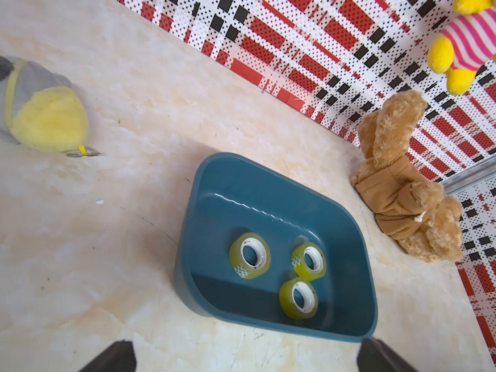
How far into the scene is the yellowish tape roll at (248, 270), counting from the camera?
approx. 273 millimeters
Could you work out how far sideways the hand has to go to line up with the yellowish tape roll at (248, 270)?
right by 3 millimeters
